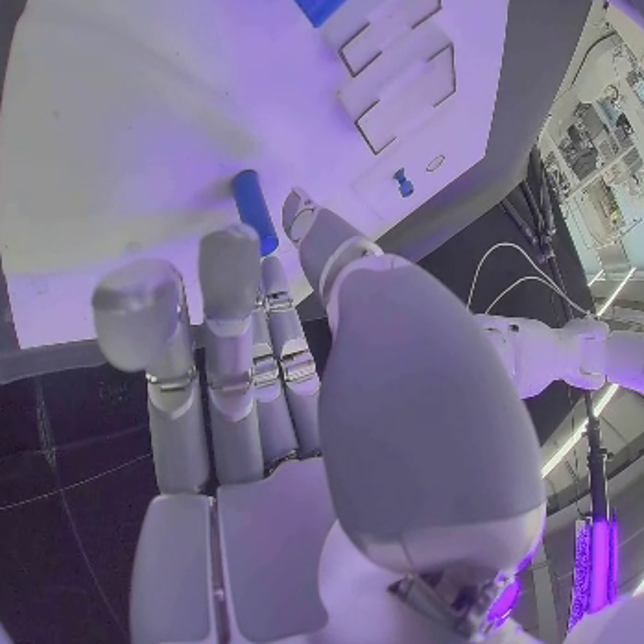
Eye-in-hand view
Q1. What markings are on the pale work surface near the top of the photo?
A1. Dark bracket-shaped outlines

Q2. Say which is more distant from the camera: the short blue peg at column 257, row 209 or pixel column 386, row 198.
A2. pixel column 386, row 198

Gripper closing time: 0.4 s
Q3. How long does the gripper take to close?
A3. 0.4 s

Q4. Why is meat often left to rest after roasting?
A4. So it keeps more of its juices

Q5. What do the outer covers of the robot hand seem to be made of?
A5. Smooth plastic

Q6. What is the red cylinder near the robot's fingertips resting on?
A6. The cylinder is blue, and it's on a pale surface

